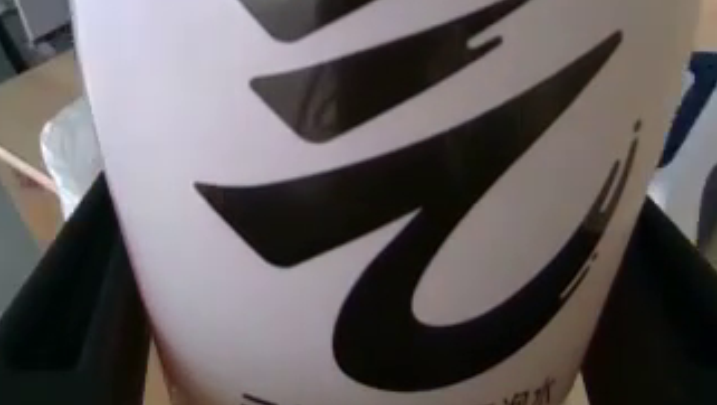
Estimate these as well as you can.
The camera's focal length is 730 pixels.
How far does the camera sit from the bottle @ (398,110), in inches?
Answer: Roughly 2.6 inches.
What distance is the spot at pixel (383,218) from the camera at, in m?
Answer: Roughly 0.070 metres.
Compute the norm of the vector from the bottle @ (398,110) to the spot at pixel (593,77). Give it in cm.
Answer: Roughly 1.9 centimetres.
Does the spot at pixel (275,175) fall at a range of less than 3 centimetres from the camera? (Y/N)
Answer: N.
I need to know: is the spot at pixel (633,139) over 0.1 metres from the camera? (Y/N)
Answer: N.
